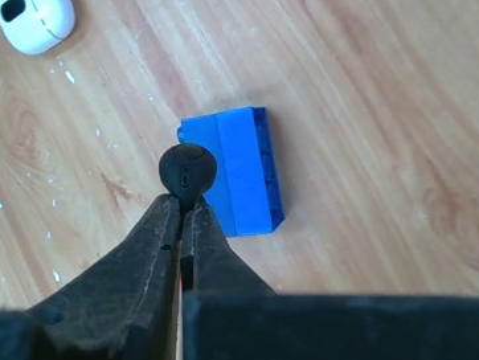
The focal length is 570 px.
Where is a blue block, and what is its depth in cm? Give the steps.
Pixel: (229, 133)
Opposite edges: (220, 113), (241, 234)
Size in the image = √((241 − 220)² + (234 − 113)²) = 123 px
Actual size ≈ 6.2 cm
Depth = focal length × actual size / size in the image = 570 × 6.2 / 123 = 28.7 cm
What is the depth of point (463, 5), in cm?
28.1
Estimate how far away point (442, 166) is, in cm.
28.8
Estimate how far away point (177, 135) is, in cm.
29.8
